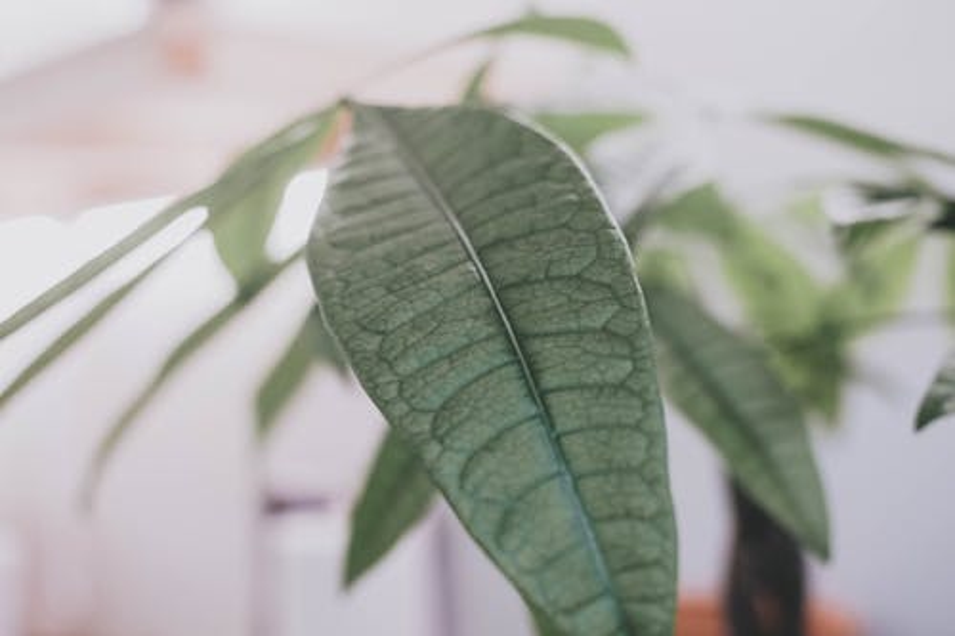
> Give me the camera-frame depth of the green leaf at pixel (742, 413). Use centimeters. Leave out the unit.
45.5
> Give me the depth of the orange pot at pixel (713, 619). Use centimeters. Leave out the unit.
93.5
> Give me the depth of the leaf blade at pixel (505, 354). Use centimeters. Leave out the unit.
28.3
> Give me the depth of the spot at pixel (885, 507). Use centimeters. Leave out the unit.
105.4
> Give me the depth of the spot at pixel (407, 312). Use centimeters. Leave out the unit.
29.2
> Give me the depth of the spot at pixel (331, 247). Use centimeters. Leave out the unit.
31.7
